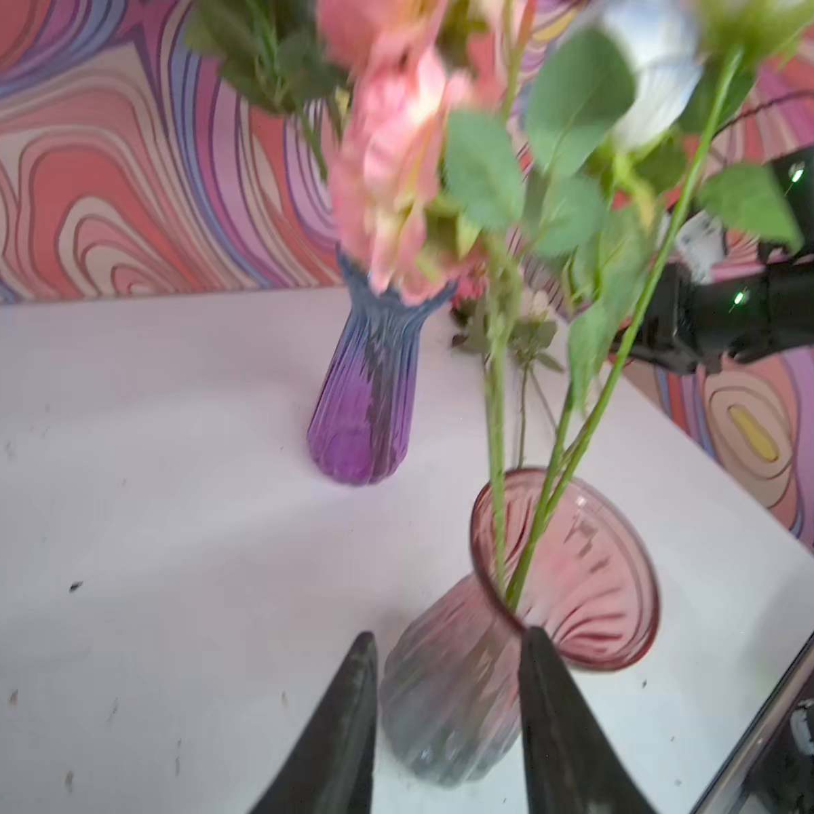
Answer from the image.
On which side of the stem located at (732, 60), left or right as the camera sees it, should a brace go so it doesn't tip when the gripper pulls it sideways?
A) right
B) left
B
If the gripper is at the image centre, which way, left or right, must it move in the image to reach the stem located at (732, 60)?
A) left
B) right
B
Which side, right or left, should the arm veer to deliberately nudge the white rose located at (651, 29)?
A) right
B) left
A
